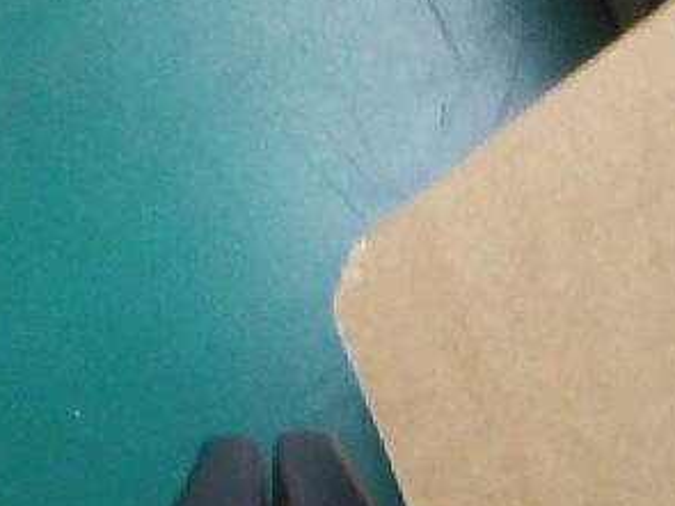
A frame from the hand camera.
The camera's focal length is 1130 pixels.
* **pixel column 319, row 410 depth estimate:** 0.269 m
* **pixel column 168, row 319 camera range:** 0.276 m
* **point-to-point distance pixel column 319, row 410–pixel column 168, row 319:** 0.043 m
* **distance from pixel column 152, row 493 to pixel column 319, row 497:** 0.176 m
* **nearer the camera, pixel column 319, row 497 or pixel column 152, row 493:** pixel column 319, row 497
